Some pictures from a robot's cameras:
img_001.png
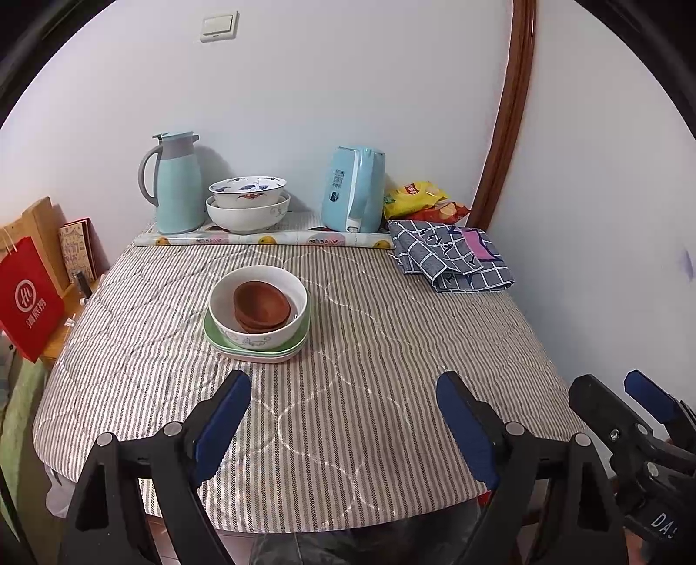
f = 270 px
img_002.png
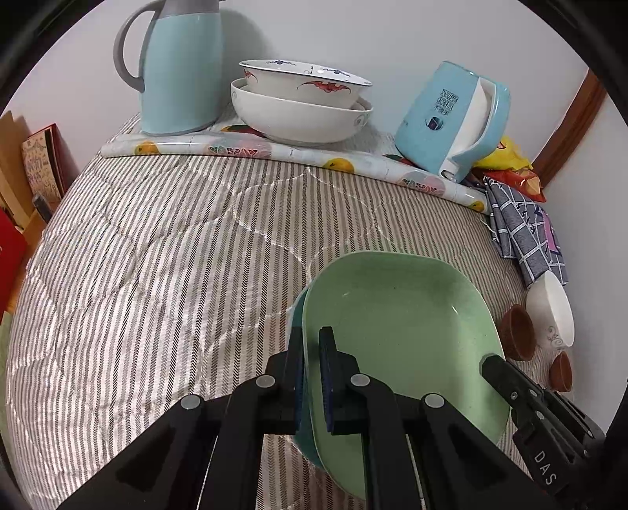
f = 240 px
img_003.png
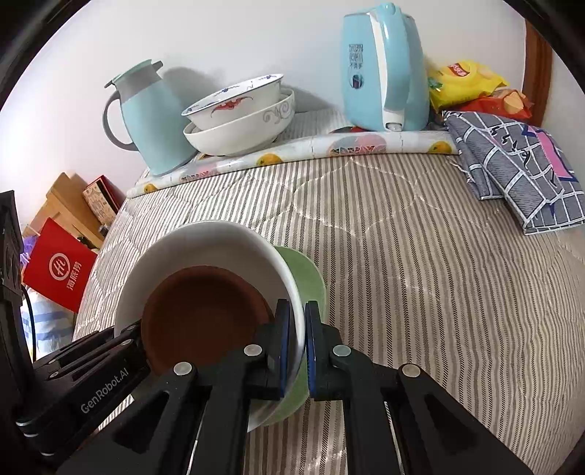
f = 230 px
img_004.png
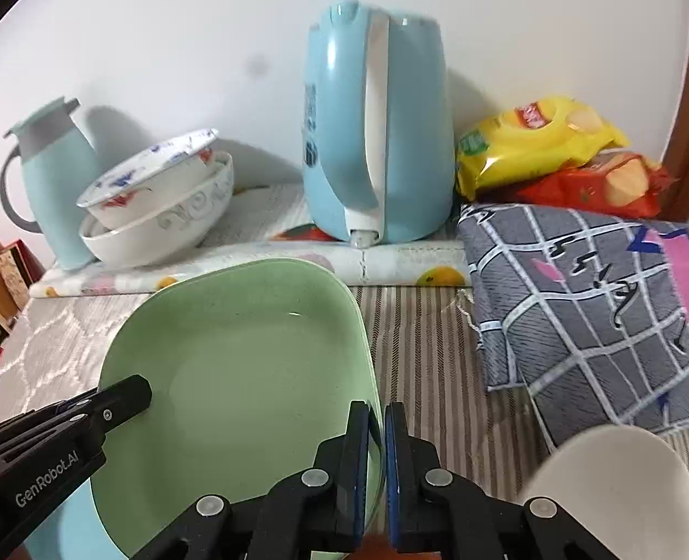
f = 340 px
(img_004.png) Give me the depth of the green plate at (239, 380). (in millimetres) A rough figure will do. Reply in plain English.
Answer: 164 millimetres or so.
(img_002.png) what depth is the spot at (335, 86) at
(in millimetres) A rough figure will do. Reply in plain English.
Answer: 201 millimetres or so.
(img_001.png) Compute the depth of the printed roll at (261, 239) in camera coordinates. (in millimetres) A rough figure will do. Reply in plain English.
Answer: It's about 518 millimetres away.
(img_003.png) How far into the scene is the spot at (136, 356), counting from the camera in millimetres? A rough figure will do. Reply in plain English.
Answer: 81 millimetres or so.
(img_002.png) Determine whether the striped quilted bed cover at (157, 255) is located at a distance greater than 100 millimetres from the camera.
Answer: Yes.
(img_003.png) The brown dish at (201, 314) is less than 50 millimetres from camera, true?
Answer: No.
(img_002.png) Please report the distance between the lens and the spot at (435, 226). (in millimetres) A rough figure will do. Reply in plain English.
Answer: 276 millimetres from the camera.
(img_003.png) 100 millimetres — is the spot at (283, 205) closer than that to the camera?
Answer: No.
